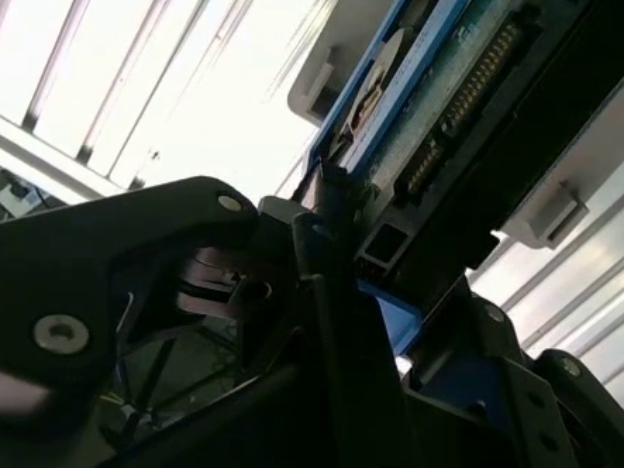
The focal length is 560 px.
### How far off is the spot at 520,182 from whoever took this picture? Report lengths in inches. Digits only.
4

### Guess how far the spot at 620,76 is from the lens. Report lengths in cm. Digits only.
10

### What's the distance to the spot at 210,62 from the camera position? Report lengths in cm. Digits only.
36

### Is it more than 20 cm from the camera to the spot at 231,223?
no

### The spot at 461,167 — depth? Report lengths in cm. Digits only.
11

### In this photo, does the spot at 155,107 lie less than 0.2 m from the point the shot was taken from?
no

